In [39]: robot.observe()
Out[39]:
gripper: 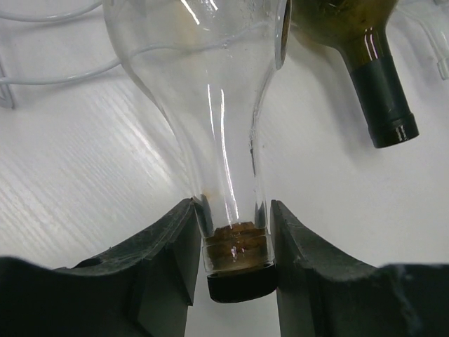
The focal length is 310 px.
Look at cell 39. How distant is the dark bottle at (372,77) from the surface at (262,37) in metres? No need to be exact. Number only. 0.09
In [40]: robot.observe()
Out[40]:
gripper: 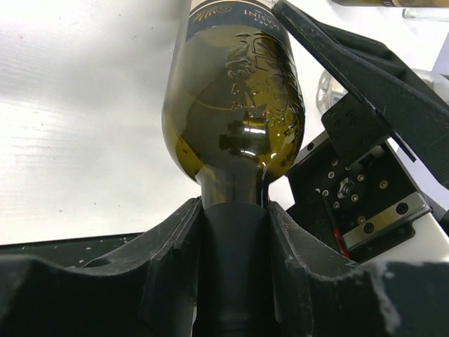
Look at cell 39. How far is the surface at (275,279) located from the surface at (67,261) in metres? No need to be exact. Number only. 0.14
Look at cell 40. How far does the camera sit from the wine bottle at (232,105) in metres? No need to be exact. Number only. 0.13
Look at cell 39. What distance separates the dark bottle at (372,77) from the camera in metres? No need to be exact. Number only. 0.20
